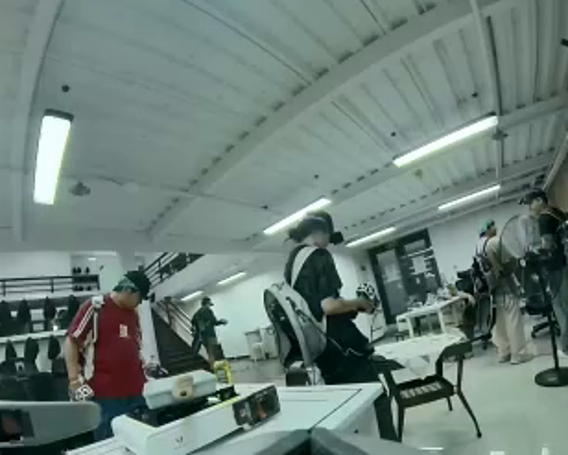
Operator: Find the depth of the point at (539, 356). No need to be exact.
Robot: I'd say 197 centimetres.
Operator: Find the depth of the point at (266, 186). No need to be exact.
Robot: I'd say 388 centimetres.
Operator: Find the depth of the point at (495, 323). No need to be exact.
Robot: I'd say 231 centimetres.
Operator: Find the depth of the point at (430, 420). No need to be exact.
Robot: I'd say 158 centimetres.
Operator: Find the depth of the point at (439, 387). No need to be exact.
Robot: I'd say 143 centimetres.
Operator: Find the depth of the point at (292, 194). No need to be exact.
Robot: I'd say 421 centimetres.
